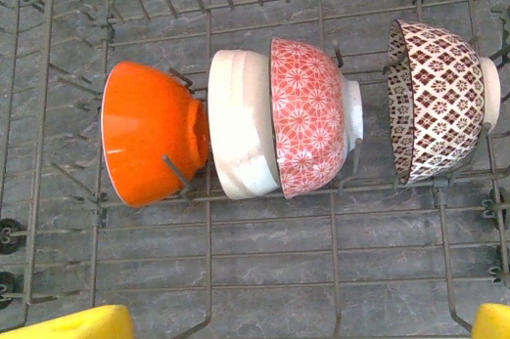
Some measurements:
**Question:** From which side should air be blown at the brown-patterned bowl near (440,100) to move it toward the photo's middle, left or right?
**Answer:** right

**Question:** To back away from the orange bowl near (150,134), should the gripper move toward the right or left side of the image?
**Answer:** right

